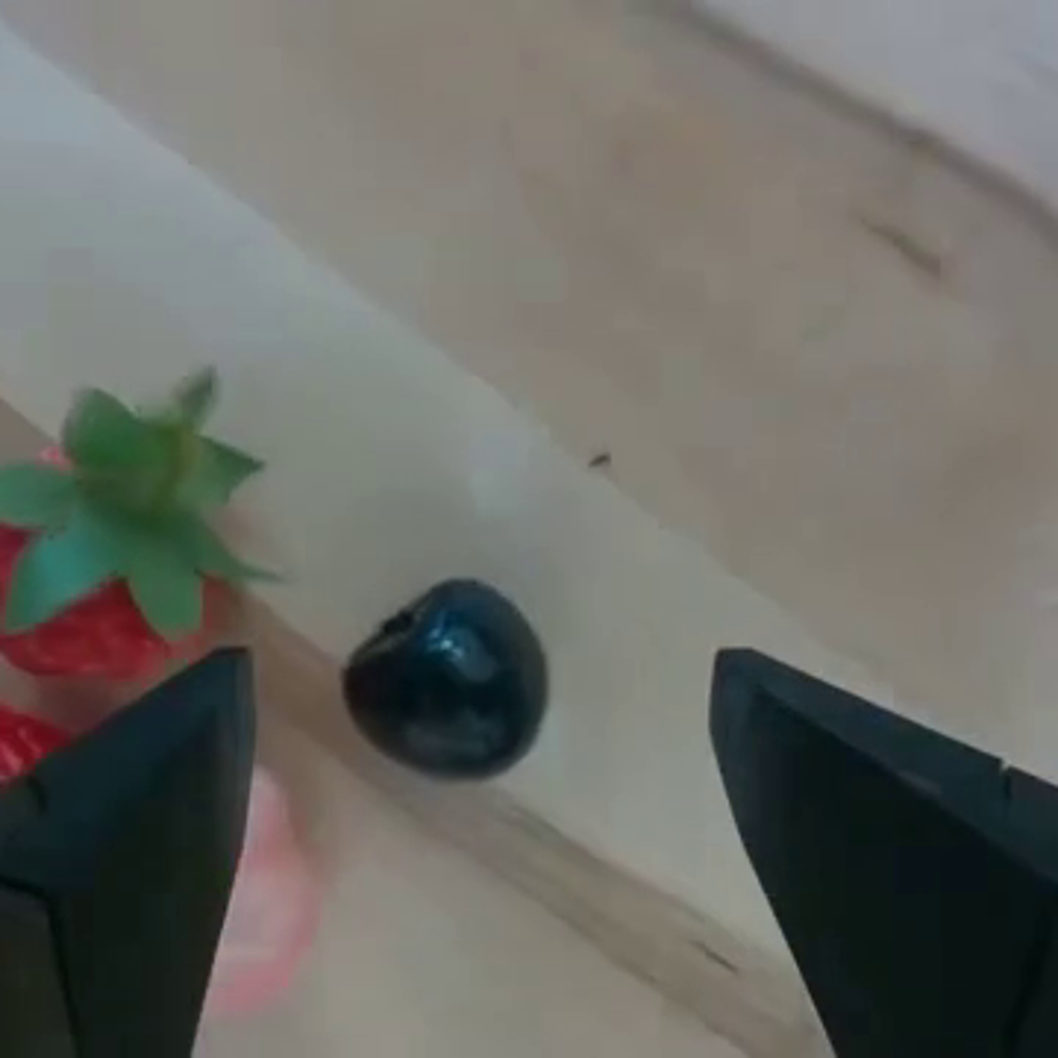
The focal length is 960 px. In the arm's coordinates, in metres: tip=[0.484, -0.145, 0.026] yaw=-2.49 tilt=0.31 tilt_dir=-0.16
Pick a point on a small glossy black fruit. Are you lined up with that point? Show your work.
Small glossy black fruit: pixel (445, 677)
Where the gripper would land: (522, 673)
Offset right in the image: about -0.009 m
Offset up in the image: about -0.001 m
Image right, in the arm's axes = (cos(yaw), sin(yaw)) = (cos(-2.49), sin(-2.49)) = (-0.795, -0.606)
Image up, in the arm's axes = (-sin(yaw), cos(yaw)) = (0.606, -0.795)
Move = offset right * image right + offset up * image up = -0.009 * (-0.795, -0.606) + (-0.001) * (0.606, -0.795) = (0.007, 0.006) m
New position = tip + move = (0.484, -0.145) + (0.007, 0.006) = (0.491, -0.139) m
Distance to move = sqrt(0.007^2 + 0.006^2) = 0.009 m
Lined up (within 0.02 m)? 0.009 < 0.02, so yes
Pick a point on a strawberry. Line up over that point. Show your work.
Strawberry: pixel (101, 562)
Where the gripper would land: (522, 673)
Offset right in the image: about -0.048 m
Offset up in the image: about 0.014 m
Image right, in the arm's axes = (cos(yaw), sin(yaw)) = (cos(-2.49), sin(-2.49)) = (-0.795, -0.606)
Image up, in the arm's axes = (-sin(yaw), cos(yaw)) = (0.606, -0.795)
Move = offset right * image right + offset up * image up = -0.048 * (-0.795, -0.606) + 0.014 * (0.606, -0.795) = (0.047, 0.018) m
New position = tip + move = (0.484, -0.145) + (0.047, 0.018) = (0.531, -0.127) m
Distance to move = sqrt(0.047^2 + 0.018^2) = 0.050 m
Already lined up (within 0.02 m)? 0.050 >= 0.02, so no
